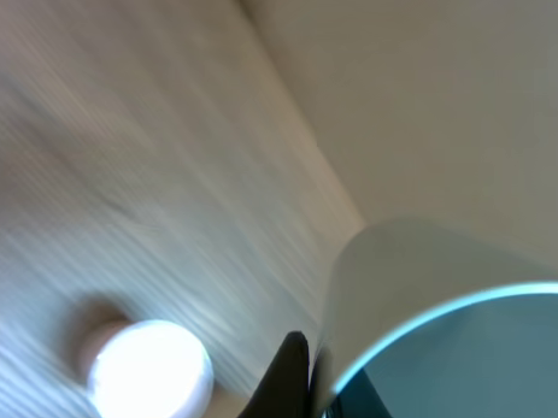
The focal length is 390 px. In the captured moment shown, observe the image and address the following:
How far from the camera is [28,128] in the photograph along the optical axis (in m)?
0.330

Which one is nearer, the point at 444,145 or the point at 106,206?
the point at 106,206

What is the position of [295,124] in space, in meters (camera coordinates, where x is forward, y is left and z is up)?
(0.505, -0.023, 0.109)

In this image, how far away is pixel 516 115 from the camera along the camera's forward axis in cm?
33.8

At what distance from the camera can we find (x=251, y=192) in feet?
1.489

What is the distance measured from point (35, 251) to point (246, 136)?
233 mm

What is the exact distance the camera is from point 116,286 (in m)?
0.358

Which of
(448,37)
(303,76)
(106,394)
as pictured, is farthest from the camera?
(303,76)

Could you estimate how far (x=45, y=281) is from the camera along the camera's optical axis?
327 mm

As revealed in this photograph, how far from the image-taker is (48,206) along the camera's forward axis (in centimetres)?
33.3

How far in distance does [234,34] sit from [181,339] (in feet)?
1.109

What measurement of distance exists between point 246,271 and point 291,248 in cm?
6.9

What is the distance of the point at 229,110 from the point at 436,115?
0.737 feet

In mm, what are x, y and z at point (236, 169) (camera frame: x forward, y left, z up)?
(445, 46, 44)

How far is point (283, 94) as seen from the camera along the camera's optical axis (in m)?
0.497

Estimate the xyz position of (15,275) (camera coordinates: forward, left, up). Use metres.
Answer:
(0.316, 0.198, -0.050)

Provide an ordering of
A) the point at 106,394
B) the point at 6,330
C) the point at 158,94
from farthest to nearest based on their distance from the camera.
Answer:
the point at 158,94 → the point at 6,330 → the point at 106,394

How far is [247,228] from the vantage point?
44.6 cm

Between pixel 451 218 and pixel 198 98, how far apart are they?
12.78 inches

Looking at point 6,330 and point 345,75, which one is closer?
point 6,330

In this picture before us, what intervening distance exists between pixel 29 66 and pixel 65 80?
0.083 feet

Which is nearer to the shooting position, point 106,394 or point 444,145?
point 106,394

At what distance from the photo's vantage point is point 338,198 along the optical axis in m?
0.541
